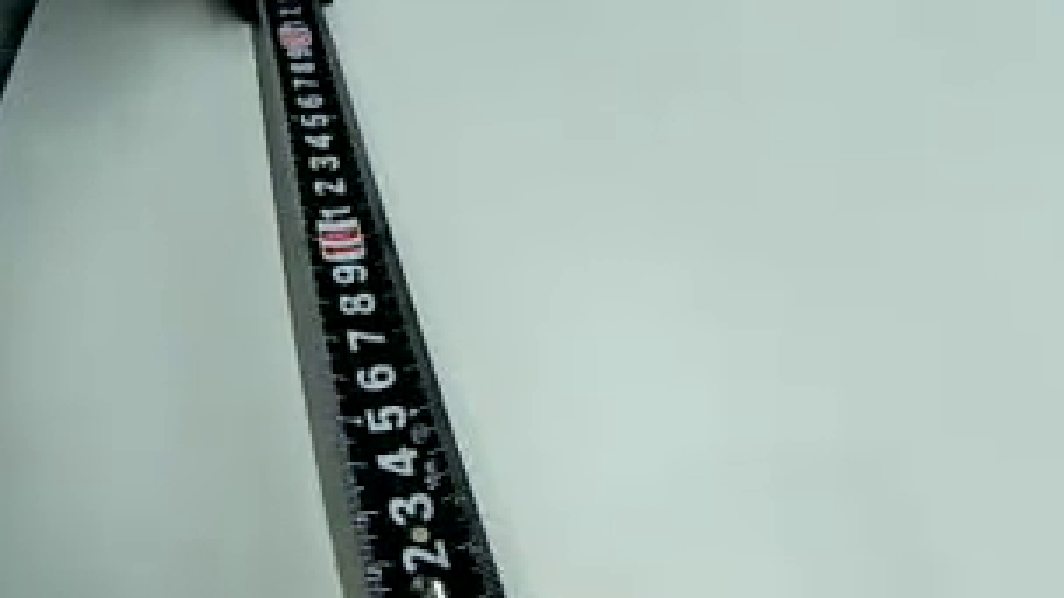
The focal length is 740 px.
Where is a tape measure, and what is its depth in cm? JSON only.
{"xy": [404, 515], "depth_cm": 13.4}
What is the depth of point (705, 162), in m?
0.204
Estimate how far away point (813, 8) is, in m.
0.260
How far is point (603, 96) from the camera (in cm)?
22.3
